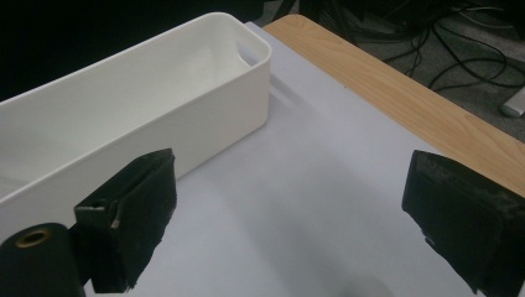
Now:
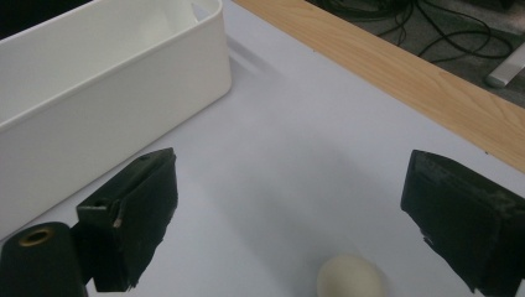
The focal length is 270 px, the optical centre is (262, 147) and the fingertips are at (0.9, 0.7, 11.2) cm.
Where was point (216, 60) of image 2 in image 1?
[259, 98]
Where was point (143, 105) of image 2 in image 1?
[190, 139]
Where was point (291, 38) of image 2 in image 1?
[323, 74]
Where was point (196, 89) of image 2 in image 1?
[237, 123]
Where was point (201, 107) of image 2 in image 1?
[238, 137]
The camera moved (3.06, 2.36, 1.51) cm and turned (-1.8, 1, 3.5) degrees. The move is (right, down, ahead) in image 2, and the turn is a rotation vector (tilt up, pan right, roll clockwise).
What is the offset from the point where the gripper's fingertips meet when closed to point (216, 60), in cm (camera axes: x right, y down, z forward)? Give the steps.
Match in image 1: (259, 98)
Lens distortion: small
With the camera's turn undone = (259, 98) rotated by (1.8, -1, -3.5) degrees = (251, 90)
Shift in x = 251 − 216 = 35 px
Pixels from centre = 251 − 262 = -11 px
Depth = (focal length × move right − pixels from centre × move ahead) / shift = (270 × 3.06 − (-11) × 1.51) / 35 = (826.2 − (-16.61)) / 35 = 842.81 / 35 = 24.1 cm
Right of the camera = (x − centre x) × depth / focal length = (216 − 262) × 24.1 / 270 = -4.1 cm
Down from the camera = (y − centre y) × depth / focal length = (60 − 147) × 24.1 / 270 = -7.8 cm
Offset = (right, down, depth) − fingertips = (-4.1, -7.8, 24.1) − (0.9, 0.7, 11.2) = (-5.0, -8.5, 12.9) cm
If I closed now, would that point be between the fingertips? no
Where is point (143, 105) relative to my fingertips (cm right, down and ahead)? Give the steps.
Match in image 1: (190, 139)
Lens distortion: small
With the camera's turn undone = (190, 139) rotated by (1.8, -1, -3.5) degrees = (184, 135)
Shift in x = 184 − 143 = 41 px
Pixels from centre = 184 − 262 = -78 px
Depth = (focal length × move right − pixels from centre × move ahead) / shift = (270 × 3.06 − (-78) × 1.51) / 41 = (826.2 − (-117.78)) / 41 = 943.98 / 41 = 23.0 cm
Right of the camera = (x − centre x) × depth / focal length = (143 − 262) × 23.0 / 270 = -10.1 cm
Down from the camera = (y − centre y) × depth / focal length = (105 − 147) × 23.0 / 270 = -3.6 cm
Offset = (right, down, depth) − fingertips = (-10.1, -3.6, 23.0) − (0.9, 0.7, 11.2) = (-11.0, -4.3, 11.8) cm
If I closed now, would that point be between the fingertips? no
